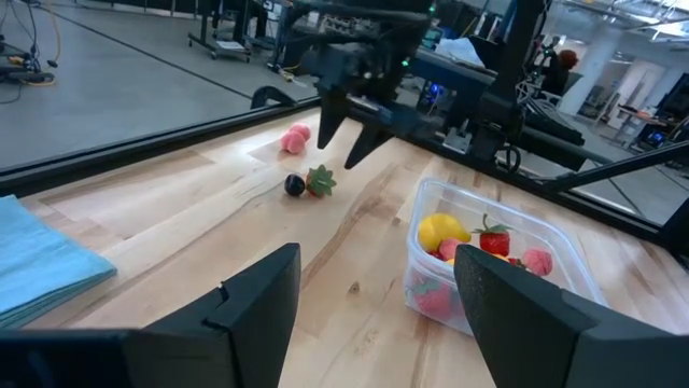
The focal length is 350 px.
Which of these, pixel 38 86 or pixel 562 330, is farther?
pixel 38 86

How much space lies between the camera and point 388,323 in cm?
30.3

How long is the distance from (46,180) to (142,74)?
114.42 inches

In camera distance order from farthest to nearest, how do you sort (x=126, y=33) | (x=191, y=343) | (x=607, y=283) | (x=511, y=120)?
(x=126, y=33) > (x=511, y=120) > (x=607, y=283) > (x=191, y=343)

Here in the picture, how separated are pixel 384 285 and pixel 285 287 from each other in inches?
10.69

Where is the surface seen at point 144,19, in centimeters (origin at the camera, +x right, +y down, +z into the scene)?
(-251.4, -221.0, 427.7)

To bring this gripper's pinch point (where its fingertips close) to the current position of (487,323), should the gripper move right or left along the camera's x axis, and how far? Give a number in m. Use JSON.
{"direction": "right", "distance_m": 0.025}

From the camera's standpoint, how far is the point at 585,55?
386.0cm

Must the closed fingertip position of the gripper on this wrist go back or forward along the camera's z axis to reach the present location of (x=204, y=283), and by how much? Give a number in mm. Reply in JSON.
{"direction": "forward", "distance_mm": 175}

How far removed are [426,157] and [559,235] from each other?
0.374 meters

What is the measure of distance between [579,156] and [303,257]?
57.4cm

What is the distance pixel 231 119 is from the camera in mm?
571

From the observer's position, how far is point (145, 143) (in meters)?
0.422

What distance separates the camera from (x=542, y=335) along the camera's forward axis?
0.217 ft

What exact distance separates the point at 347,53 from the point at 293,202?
186 millimetres

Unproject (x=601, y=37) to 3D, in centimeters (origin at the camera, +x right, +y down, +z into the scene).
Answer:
(278.6, -176.7, 378.4)

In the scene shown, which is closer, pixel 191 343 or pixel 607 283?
pixel 191 343

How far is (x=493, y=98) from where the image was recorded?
0.636 meters

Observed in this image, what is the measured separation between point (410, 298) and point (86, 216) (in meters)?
0.302

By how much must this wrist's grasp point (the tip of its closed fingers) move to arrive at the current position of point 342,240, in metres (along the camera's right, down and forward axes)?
(-0.015, 0.029, 0.282)

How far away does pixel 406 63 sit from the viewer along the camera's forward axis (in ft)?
1.202

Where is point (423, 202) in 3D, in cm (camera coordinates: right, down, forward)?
(8.5, 0.4, 39.0)

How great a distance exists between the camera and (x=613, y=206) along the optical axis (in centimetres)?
74.9

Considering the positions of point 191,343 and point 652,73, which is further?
point 652,73

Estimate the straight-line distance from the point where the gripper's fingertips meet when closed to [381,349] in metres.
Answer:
0.197

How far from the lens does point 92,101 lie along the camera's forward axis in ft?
6.950

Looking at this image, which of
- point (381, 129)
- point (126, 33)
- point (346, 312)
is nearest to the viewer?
point (346, 312)
